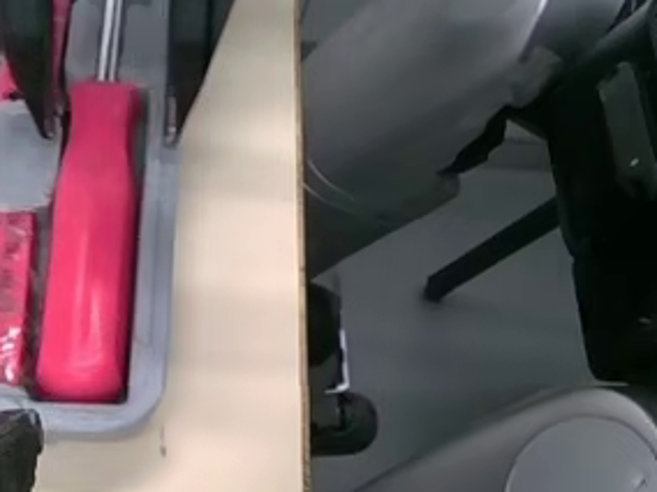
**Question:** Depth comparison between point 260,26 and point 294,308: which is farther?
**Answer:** point 260,26

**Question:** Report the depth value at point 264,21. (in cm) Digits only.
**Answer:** 29.6

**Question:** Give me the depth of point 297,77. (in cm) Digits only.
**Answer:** 29.2

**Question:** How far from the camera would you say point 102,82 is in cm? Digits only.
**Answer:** 24.9

